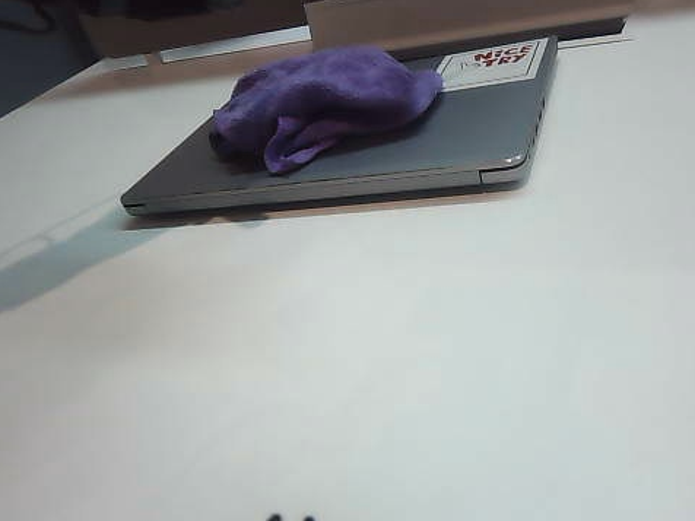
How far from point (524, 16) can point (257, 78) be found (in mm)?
312

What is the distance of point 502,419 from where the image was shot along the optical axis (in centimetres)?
27.0

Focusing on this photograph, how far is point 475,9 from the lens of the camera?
71.8cm

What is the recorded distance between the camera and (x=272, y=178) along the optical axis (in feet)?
1.599

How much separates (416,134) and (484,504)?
12.00 inches

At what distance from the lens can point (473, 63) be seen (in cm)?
58.2

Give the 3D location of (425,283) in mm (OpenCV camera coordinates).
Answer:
(43, 13, 362)

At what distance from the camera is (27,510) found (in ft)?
0.987

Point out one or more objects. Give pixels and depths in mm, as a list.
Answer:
- rag (319, 102): 488 mm
- laptop (465, 140): 456 mm

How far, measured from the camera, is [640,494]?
22.7 centimetres

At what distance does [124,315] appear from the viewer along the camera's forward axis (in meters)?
0.420

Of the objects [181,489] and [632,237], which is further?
[632,237]

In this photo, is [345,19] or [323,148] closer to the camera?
[323,148]

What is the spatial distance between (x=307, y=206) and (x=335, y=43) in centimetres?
38.8

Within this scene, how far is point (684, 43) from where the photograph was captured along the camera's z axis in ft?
1.779

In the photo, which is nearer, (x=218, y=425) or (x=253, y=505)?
(x=253, y=505)

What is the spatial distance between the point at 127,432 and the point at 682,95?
1.377 feet

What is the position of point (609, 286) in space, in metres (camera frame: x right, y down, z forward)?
(0.127, 0.013, 0.321)
